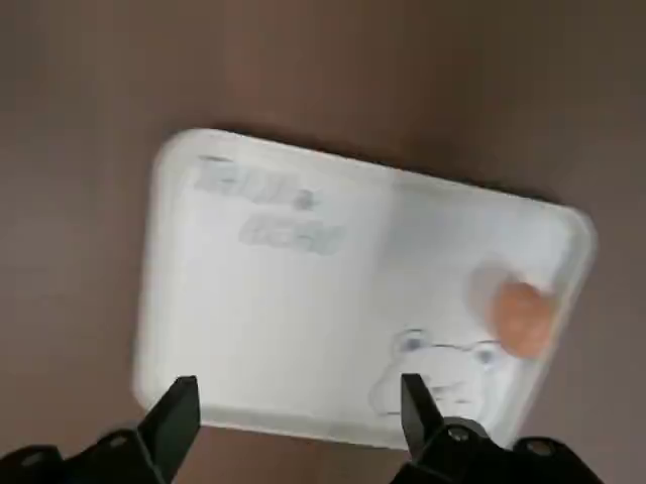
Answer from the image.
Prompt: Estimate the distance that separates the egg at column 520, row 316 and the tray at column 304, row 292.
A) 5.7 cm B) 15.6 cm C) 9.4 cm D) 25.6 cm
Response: B

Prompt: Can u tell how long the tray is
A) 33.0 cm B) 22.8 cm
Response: A

